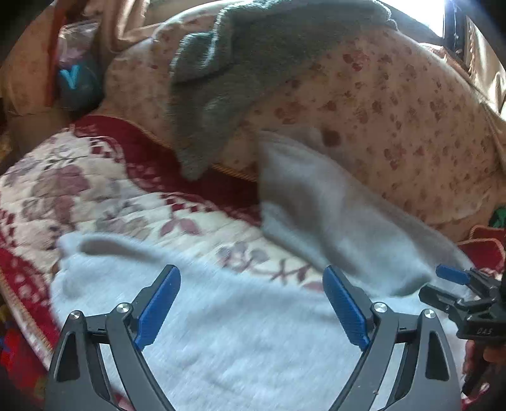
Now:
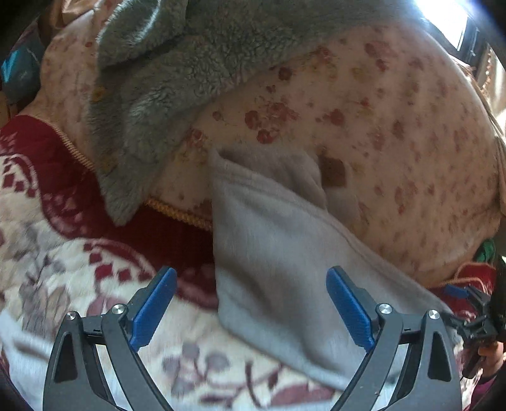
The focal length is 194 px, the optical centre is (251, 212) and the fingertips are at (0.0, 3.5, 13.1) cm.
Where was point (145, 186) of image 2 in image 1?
[212, 155]
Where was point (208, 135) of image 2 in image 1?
[253, 123]
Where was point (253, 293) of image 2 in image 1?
[287, 211]
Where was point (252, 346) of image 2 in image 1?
[286, 249]
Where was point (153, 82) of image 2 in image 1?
[217, 91]
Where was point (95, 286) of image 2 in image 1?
[170, 215]
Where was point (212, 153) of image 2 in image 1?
[257, 133]
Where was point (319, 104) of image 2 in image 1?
[318, 99]
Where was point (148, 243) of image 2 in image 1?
[212, 191]
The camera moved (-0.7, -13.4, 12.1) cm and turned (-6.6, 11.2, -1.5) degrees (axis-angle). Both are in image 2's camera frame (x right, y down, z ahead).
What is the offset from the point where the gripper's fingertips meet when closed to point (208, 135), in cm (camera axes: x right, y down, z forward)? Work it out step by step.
In image 1: (253, 123)
Lens distortion: too large to triangulate
Depth by eye ≈ 23.4 cm
Right of the camera ≈ -5.6 cm
Down from the camera ≈ -10.0 cm
Offset = (right, down, depth) - fingertips = (-5.6, -10.0, 23.4) - (0.0, 3.5, 13.1) = (-5.6, -13.5, 10.3) cm
Would the fingertips close on that exact spot? no
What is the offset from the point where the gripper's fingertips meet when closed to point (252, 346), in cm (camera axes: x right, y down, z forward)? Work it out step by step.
In image 1: (286, 249)
Lens distortion: too large to triangulate
Depth by eye ≈ 18.9 cm
Right of the camera ≈ 0.2 cm
Down from the camera ≈ 15.9 cm
Offset = (right, down, depth) - fingertips = (0.2, 15.9, 18.9) - (0.0, 3.5, 13.1) = (0.2, 12.4, 5.8) cm
Would the fingertips close on that exact spot? no
